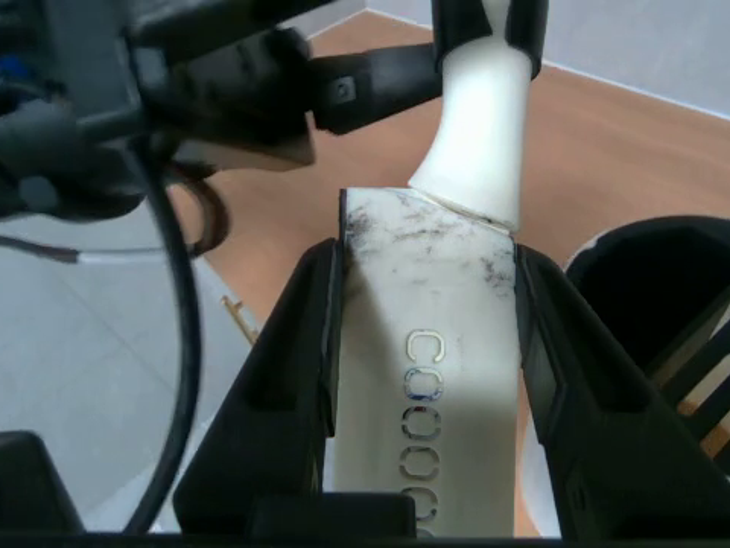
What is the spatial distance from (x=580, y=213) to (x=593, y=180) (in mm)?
65

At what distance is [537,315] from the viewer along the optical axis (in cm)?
9.8

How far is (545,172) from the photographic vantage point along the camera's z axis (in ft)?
2.075

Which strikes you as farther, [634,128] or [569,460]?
[634,128]

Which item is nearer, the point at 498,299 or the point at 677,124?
the point at 498,299

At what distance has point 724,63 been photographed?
0.580 meters

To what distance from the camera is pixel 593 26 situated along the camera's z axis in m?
0.680

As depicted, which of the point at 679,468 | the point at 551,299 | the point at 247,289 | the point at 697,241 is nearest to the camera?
the point at 679,468

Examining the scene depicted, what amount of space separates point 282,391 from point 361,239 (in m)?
0.045

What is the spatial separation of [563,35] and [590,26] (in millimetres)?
46

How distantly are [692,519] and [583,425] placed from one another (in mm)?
19

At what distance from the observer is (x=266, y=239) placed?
65.0cm

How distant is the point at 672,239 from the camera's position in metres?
0.249

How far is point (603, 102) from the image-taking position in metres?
0.713

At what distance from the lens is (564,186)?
0.607m

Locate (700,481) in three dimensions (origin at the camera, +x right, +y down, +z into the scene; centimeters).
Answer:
(4.7, 2.9, 6.7)

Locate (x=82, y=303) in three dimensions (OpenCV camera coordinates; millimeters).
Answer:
(-558, 58, 1023)

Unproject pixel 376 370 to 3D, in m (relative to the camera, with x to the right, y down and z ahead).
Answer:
(0.003, 0.022, 0.114)

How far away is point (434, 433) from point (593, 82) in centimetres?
76.9

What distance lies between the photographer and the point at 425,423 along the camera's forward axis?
111 mm

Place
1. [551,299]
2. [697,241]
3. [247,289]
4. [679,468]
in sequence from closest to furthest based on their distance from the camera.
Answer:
[679,468] → [551,299] → [697,241] → [247,289]

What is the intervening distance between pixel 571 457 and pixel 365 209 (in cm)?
6.9

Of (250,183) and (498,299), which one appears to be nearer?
(498,299)
